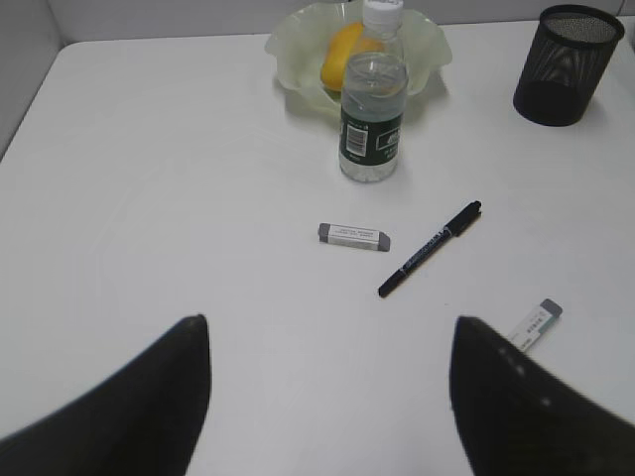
Where is the bottle located at (375, 76) left-right relative to the gripper fingers, and how far? Use a full sentence. -> To line the gripper up with the bottle located at (375, 76), it needs to move 4.3 centimeters to the right.
Compute the up-down displacement of the bottle located at (375, 76) from the gripper's pointing axis in the tool frame. Use a full sentence. -> The up/down offset of the bottle located at (375, 76) from the tool axis, in the tool frame, is 4.1 centimeters up.
Is the eraser located at (364, 238) located on the left relative to the gripper in this image? -> No
Lateral shift needed to align the end effector with the black pen located at (457, 225)? Use a full sentence. -> For the fingers to line up with the black pen located at (457, 225), the hand should shift 12.2 centimeters to the right.
Guess how far the bottle located at (375, 76) is from the lens. Use a full sentence. -> From the lens, the bottle located at (375, 76) is about 40.8 centimeters away.
